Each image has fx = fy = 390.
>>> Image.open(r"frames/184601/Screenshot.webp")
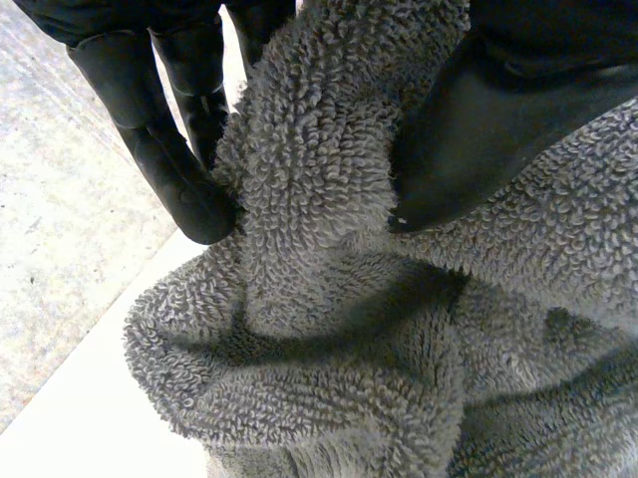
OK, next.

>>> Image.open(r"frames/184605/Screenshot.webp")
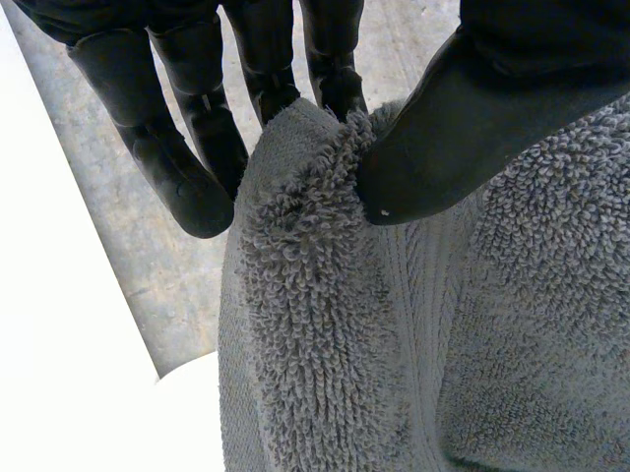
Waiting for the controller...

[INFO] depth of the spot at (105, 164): 599 mm
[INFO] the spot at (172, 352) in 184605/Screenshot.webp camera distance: 625 mm
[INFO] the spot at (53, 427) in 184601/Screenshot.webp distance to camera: 428 mm
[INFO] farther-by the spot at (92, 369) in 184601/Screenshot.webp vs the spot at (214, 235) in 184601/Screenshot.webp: 352 mm
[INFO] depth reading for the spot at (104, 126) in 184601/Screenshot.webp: 530 mm
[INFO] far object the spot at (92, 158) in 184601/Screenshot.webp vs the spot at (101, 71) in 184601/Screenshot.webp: The spot at (92, 158) in 184601/Screenshot.webp
